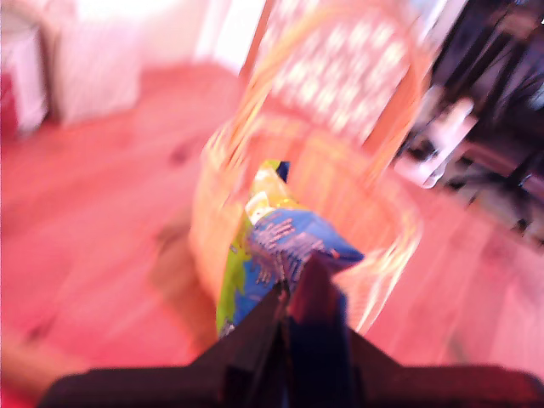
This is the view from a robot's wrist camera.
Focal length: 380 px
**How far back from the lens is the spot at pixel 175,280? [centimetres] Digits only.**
36.6

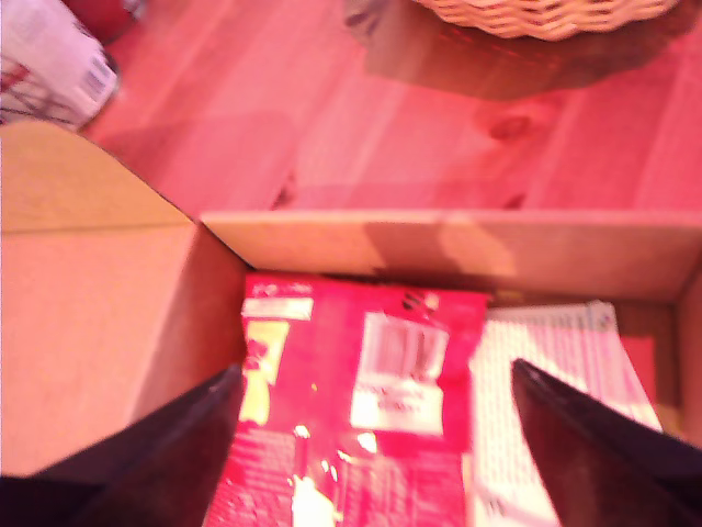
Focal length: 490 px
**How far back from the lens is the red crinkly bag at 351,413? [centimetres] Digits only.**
19.7

